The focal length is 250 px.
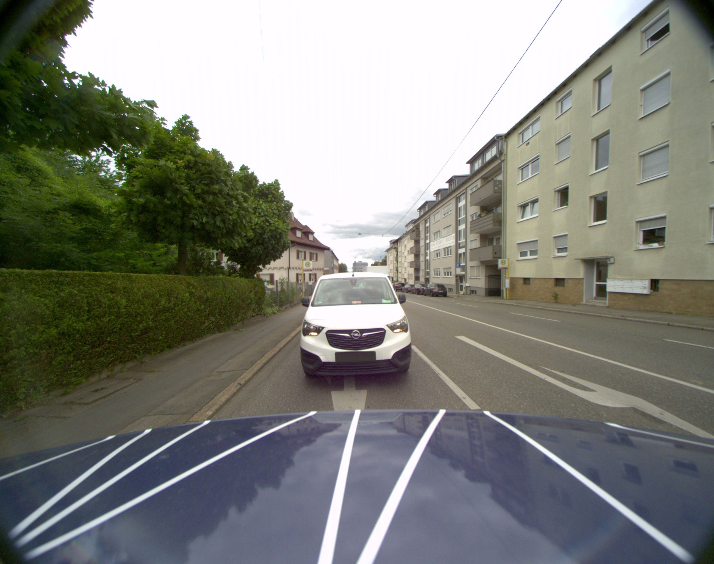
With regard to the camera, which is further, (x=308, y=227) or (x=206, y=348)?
(x=308, y=227)

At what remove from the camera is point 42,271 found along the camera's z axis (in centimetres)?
781

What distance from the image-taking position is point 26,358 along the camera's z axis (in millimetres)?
2849

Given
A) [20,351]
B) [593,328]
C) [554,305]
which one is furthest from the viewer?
[554,305]

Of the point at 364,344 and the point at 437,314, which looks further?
the point at 437,314

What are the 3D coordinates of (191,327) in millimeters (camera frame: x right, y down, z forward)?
(-3823, 987, 5755)

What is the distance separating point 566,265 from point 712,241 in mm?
6042

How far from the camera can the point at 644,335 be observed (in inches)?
288

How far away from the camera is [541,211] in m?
17.0

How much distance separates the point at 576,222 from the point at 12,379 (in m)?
20.5

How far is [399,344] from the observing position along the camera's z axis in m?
3.72

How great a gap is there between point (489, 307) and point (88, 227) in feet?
62.8

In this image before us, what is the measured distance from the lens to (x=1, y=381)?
266 centimetres

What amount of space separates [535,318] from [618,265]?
541cm

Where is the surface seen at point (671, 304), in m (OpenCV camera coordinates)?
(12.72, 0.80, 10.18)

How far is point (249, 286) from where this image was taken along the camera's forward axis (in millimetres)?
9555

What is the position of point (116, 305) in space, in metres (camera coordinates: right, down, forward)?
(-3.82, 0.32, 3.97)

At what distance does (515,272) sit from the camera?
1973cm

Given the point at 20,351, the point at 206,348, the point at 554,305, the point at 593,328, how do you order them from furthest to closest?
the point at 554,305 → the point at 593,328 → the point at 206,348 → the point at 20,351

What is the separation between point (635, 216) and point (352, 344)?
15.4 metres

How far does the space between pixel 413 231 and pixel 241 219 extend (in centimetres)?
4486

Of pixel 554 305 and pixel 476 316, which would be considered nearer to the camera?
pixel 476 316

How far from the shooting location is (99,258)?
795 cm
